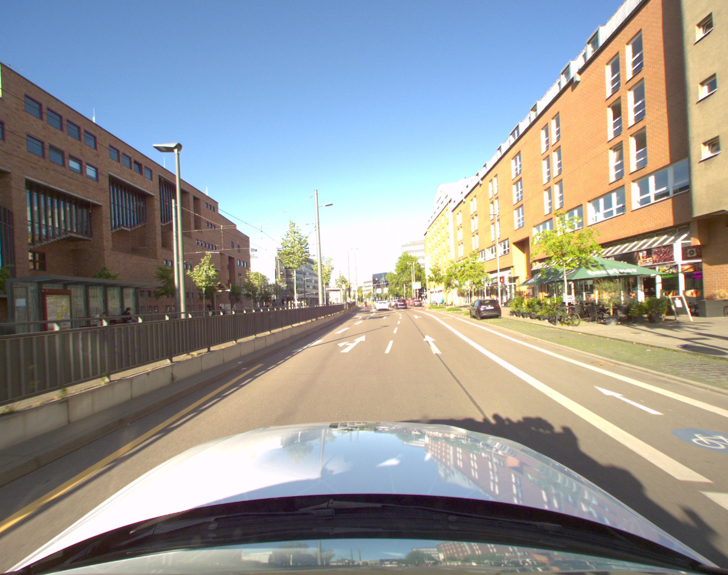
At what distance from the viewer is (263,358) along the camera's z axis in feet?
29.3

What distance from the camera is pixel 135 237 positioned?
42388 mm

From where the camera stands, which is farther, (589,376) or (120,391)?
(589,376)

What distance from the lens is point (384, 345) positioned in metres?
11.7

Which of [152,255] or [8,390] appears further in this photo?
[152,255]

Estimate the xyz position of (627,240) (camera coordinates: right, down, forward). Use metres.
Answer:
(17.18, -2.97, 21.64)

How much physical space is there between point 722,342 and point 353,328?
14.6 m

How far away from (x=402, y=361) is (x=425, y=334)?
6.83m

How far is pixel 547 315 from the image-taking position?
61.0 ft

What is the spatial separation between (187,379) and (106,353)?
185 centimetres

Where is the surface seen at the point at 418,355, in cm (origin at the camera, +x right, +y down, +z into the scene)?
(163, 205, 959)

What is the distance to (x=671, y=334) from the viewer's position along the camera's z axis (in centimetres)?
1131

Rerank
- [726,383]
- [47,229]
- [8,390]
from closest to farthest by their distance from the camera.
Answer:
[8,390], [726,383], [47,229]

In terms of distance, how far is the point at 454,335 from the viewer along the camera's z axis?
1504 centimetres

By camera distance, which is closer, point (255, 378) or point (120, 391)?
point (120, 391)

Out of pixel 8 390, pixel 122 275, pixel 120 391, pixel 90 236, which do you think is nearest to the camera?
pixel 8 390

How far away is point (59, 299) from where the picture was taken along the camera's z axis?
14.5 meters

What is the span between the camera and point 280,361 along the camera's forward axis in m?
8.77

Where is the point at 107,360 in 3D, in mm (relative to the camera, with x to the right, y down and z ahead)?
(-3808, 1073, 4459)

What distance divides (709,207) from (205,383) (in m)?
21.7

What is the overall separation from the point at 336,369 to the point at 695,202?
19.3 metres

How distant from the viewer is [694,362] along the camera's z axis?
7.51 meters

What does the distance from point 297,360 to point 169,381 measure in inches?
146
